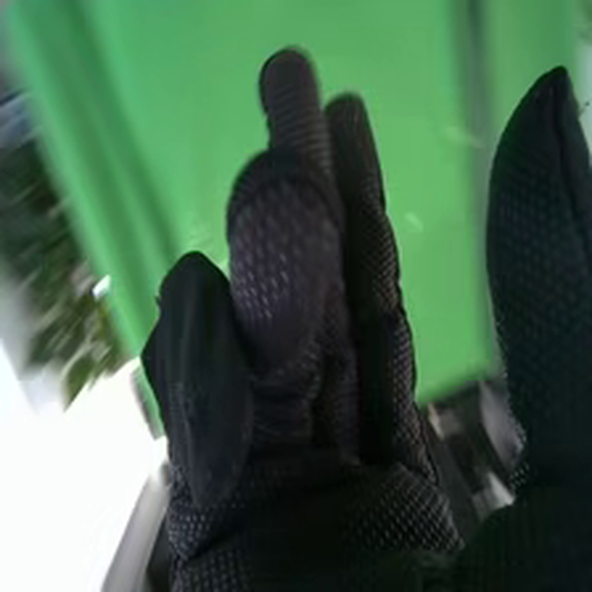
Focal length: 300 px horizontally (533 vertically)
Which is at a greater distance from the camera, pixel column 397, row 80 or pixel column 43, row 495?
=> pixel column 43, row 495
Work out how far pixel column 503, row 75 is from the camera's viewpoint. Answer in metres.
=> 1.07 m
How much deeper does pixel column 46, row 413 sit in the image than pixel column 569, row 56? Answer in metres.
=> 1.37 m
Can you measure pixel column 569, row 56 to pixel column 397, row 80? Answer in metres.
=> 0.62 m
